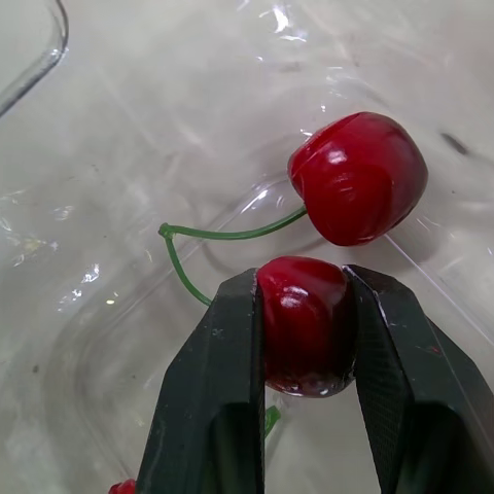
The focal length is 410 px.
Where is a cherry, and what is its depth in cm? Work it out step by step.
Location: (359, 174)
Endpoints: (306, 206), (416, 146)
Size in pixels = √((416 − 306)² + (206 − 146)²) = 125 px
True size ≈ 3.0 cm
Depth = focal length × true size / size in pixels = 410 × 3.0 / 125 = 9.8 cm
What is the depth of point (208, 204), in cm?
13.3
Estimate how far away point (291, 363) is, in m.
0.083
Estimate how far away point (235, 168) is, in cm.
13.2
